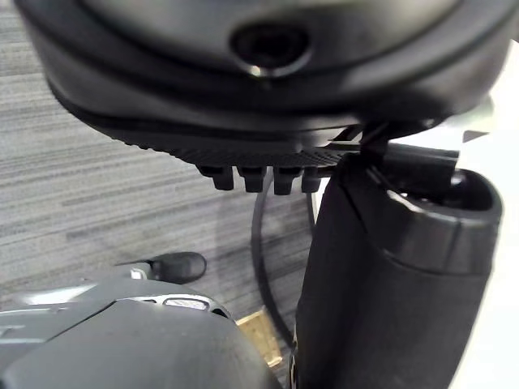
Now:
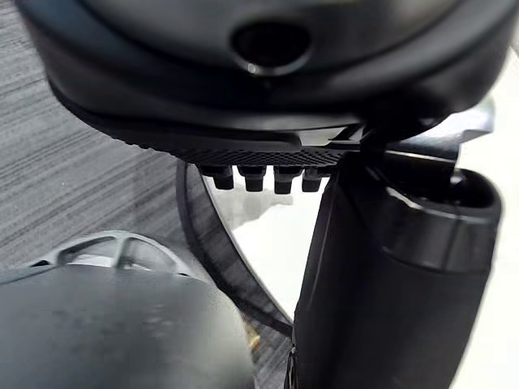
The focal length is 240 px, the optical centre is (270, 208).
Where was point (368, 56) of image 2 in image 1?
on the gripper
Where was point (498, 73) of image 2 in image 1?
on the gripper
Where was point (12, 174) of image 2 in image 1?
hidden
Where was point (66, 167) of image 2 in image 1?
hidden
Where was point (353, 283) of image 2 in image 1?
on the gripper
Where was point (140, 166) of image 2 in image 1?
hidden
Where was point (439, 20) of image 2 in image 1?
on the gripper
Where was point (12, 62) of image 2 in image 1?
hidden
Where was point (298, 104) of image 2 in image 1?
on the gripper
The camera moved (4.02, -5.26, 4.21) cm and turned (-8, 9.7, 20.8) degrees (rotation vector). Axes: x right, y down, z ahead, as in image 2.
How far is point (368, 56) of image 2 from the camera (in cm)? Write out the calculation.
Same point in image 1: it moves with the camera, so can't triangulate
Estimated depth ~ 4.1 cm
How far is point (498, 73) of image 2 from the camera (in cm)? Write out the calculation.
Same point in image 1: it moves with the camera, so can't triangulate
Estimated depth ~ 4.7 cm
